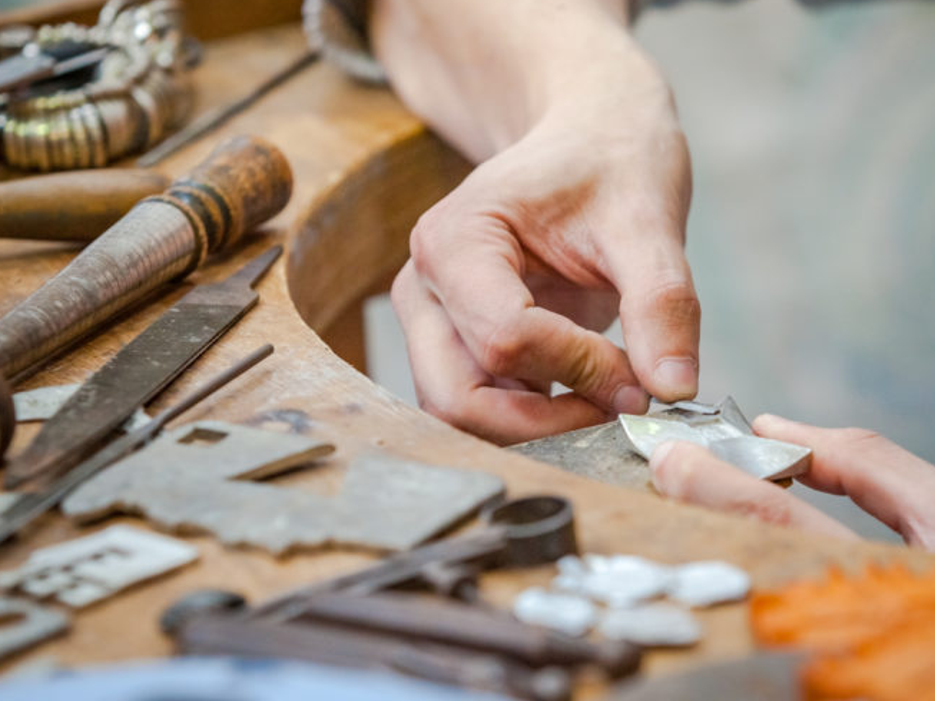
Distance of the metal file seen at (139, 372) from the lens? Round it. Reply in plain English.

In this image, the depth of the metal file seen at (139, 372) is roughly 70 centimetres.

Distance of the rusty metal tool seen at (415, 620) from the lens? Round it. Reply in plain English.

In this image, the depth of the rusty metal tool seen at (415, 620) is roughly 53 centimetres.

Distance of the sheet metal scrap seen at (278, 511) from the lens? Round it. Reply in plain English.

In this image, the depth of the sheet metal scrap seen at (278, 511) is roughly 60 centimetres.

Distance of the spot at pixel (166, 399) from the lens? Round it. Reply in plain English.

In this image, the depth of the spot at pixel (166, 399) is roughly 69 centimetres.

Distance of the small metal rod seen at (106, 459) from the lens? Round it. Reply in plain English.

In this image, the depth of the small metal rod seen at (106, 459) is roughly 64 centimetres.

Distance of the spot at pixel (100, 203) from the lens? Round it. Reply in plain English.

In this image, the depth of the spot at pixel (100, 203) is roughly 84 centimetres.

